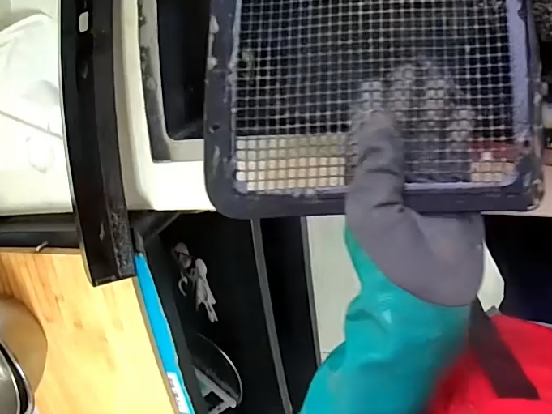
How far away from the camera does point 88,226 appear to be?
560mm

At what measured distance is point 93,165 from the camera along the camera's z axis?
550 millimetres

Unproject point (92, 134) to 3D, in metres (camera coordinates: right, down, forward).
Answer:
(-0.213, -0.085, 0.542)

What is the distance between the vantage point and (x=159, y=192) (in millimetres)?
616

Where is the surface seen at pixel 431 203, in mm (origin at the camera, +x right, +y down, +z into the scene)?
(115, -3, 357)

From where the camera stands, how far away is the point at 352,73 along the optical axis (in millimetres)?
381

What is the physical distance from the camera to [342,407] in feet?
1.08

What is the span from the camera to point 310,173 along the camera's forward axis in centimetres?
38.4

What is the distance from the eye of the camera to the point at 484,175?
0.34 m

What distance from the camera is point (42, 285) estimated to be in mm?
656

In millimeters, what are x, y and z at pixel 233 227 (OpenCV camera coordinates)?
(-85, 38, 985)

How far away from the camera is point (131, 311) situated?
0.62 meters
